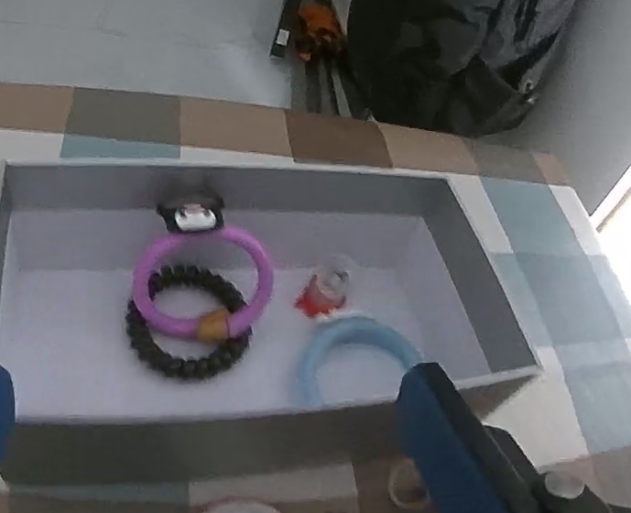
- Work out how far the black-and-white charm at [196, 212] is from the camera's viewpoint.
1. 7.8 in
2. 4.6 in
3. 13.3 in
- 1
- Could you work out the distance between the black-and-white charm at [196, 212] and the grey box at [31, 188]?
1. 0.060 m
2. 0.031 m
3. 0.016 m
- 1
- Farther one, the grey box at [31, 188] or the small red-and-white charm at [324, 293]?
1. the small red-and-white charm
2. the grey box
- 1
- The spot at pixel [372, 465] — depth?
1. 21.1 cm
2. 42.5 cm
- 1
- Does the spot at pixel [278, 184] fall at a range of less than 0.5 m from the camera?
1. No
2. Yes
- 2
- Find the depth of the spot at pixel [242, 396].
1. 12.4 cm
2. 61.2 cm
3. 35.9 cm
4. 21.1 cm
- 4
